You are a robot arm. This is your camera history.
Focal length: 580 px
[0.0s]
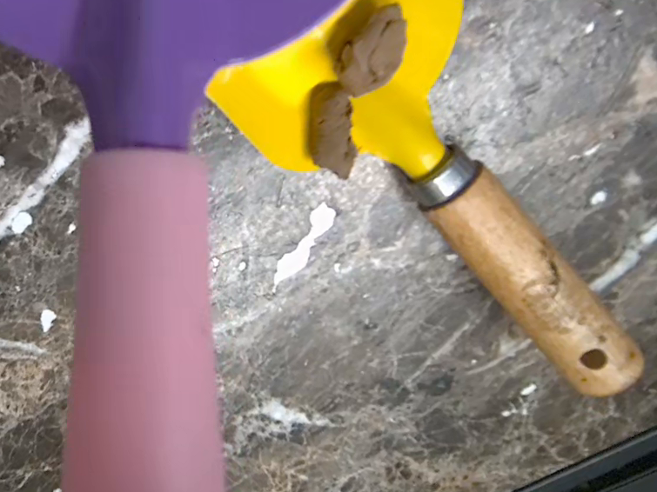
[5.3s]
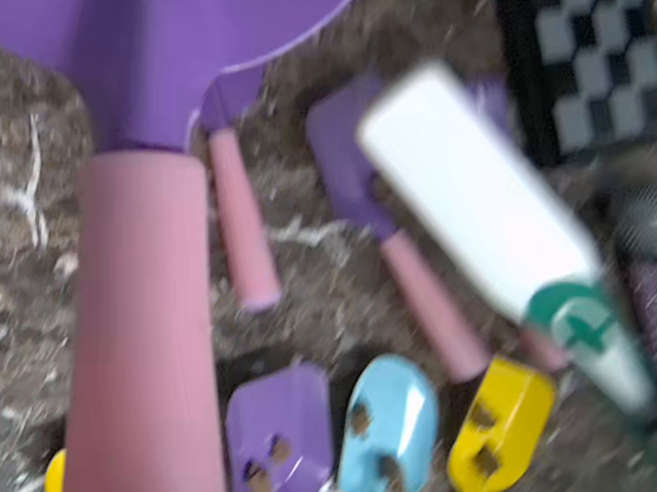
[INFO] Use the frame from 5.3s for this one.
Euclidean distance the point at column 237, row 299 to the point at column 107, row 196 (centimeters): 30.9
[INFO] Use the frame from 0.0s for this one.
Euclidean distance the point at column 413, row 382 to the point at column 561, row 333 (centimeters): 5.4
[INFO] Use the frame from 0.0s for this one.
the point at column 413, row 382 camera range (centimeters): 24.3
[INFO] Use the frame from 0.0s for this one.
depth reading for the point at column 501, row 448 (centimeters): 26.7
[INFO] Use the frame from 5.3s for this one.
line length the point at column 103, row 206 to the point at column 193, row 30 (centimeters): 2.6
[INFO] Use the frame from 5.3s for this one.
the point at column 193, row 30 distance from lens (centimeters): 7.6
